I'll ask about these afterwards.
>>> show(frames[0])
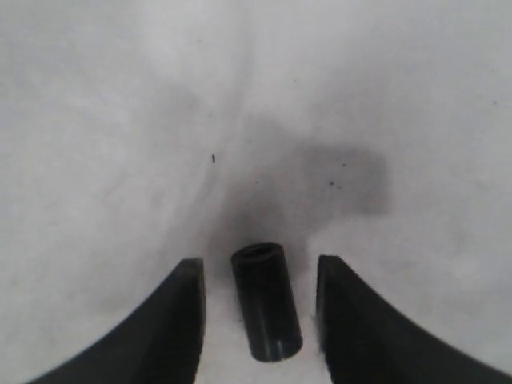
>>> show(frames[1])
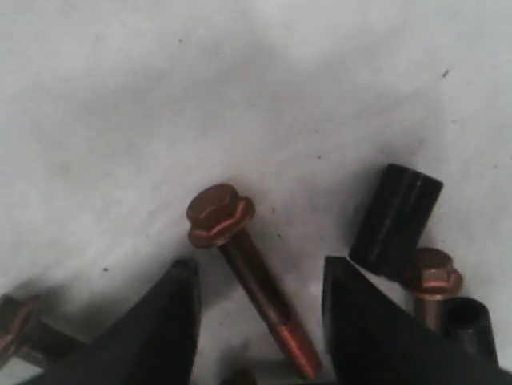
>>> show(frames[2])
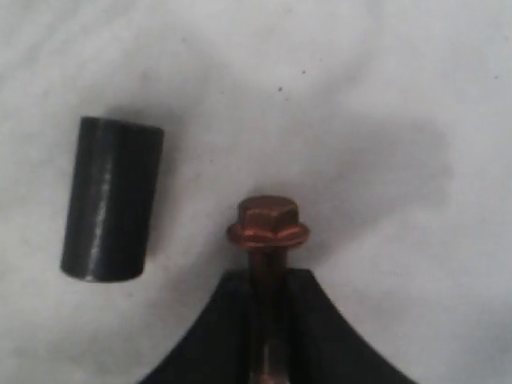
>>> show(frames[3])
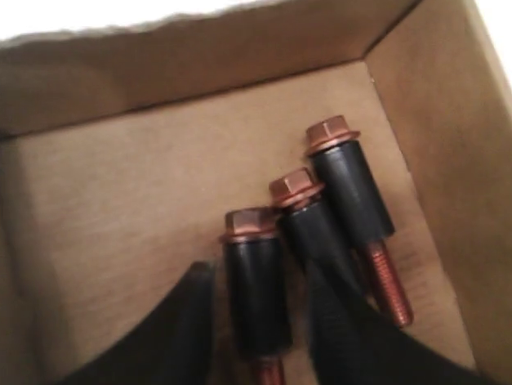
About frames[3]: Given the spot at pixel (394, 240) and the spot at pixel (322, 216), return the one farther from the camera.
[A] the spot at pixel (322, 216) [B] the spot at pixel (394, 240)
B
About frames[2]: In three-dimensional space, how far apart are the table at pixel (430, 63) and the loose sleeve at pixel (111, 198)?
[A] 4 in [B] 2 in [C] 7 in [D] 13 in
A
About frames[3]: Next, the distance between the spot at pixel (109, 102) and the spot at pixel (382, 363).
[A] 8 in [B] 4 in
B
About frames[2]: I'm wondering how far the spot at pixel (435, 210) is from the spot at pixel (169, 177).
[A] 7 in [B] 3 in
B
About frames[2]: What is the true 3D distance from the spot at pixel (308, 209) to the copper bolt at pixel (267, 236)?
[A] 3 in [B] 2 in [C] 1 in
C
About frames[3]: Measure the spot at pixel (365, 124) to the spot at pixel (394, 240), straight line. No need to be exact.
2 in
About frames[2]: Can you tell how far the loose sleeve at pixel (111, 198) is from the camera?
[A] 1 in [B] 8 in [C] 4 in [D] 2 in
C
